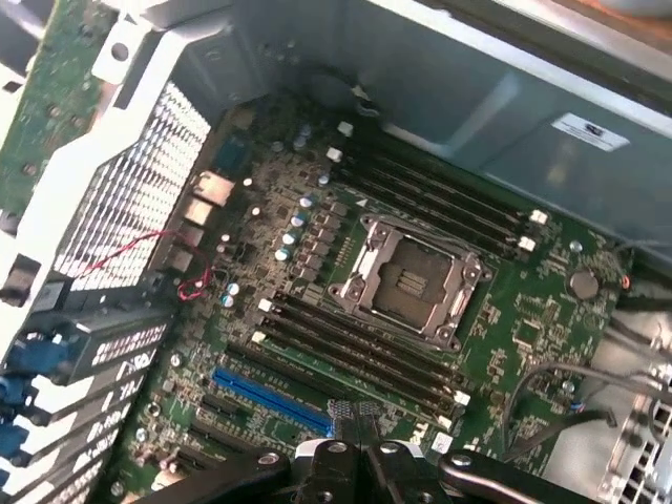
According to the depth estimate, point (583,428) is 312 millimetres from the camera.
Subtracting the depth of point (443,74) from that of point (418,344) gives 95 millimetres.
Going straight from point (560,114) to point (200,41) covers 165 millimetres.
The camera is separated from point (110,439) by 282 millimetres.
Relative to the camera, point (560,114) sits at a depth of 190 millimetres.
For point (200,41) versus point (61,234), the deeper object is point (200,41).
